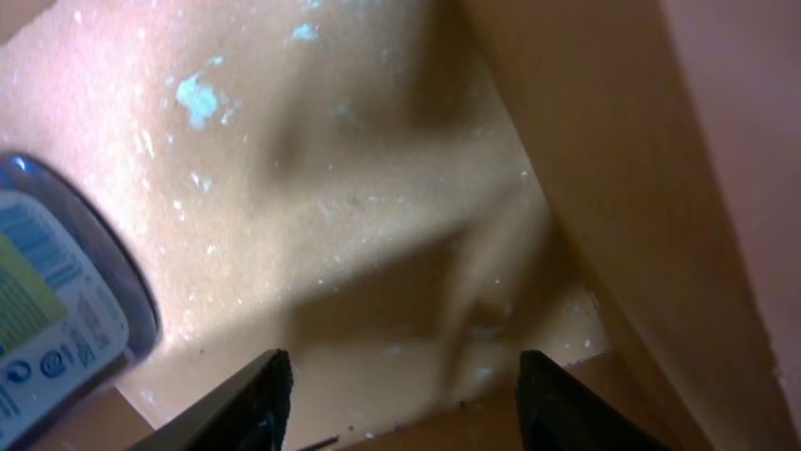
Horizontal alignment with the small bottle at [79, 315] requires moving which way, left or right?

Left.

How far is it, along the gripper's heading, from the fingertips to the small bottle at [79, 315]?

About 2.8 centimetres.

